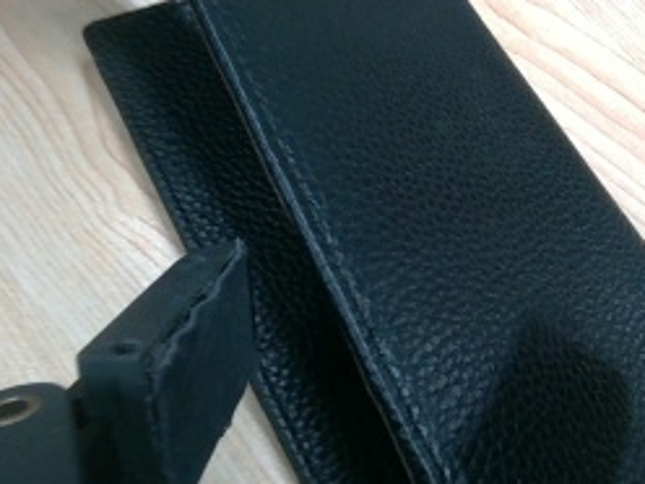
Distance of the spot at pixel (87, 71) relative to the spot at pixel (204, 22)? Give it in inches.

They're about 2.6 in apart.

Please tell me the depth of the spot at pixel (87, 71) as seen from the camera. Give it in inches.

Close to 6.2 in.

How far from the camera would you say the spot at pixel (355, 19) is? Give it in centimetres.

I'd estimate 11.9 cm.

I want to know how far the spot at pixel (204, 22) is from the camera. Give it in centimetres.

Approximately 10.6 cm.

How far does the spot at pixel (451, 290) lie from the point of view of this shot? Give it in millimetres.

About 92 mm.

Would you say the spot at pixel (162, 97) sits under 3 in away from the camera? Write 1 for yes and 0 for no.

0

